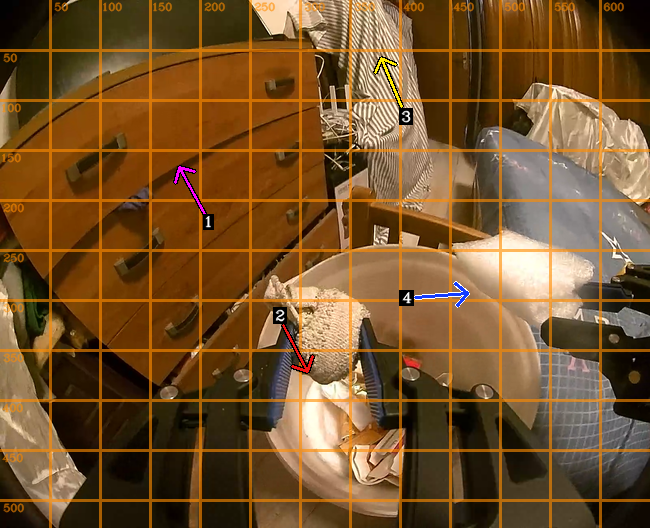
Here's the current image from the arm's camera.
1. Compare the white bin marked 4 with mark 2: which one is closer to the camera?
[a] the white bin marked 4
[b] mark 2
[b]
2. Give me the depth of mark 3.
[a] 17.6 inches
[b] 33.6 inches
[b]
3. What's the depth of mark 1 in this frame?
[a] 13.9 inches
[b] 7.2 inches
[a]
